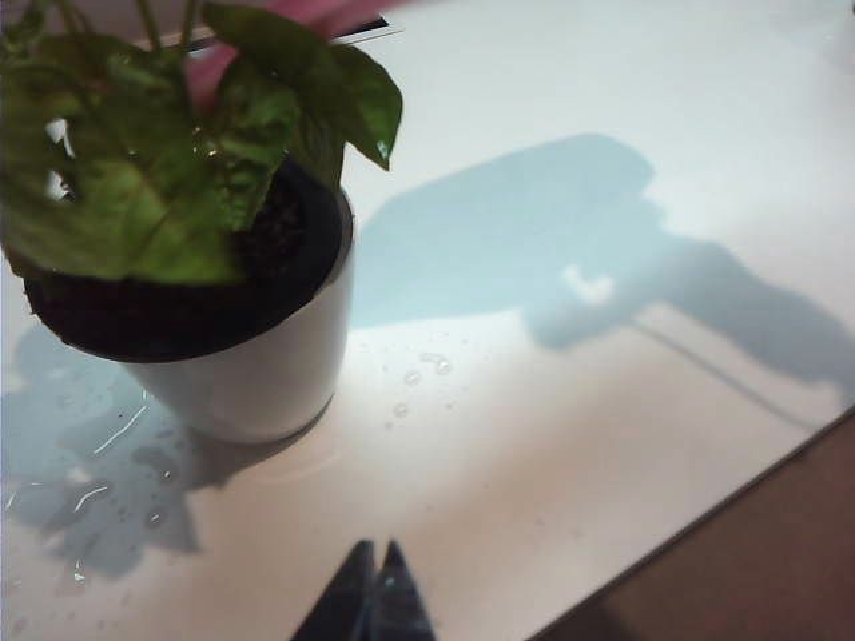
From the hand's current position, the potted plant at column 254, row 362 is to the left.
Projected onto the approach axis, the distance from the fingertips to the potted plant at column 254, row 362 comes to 15.0 centimeters.
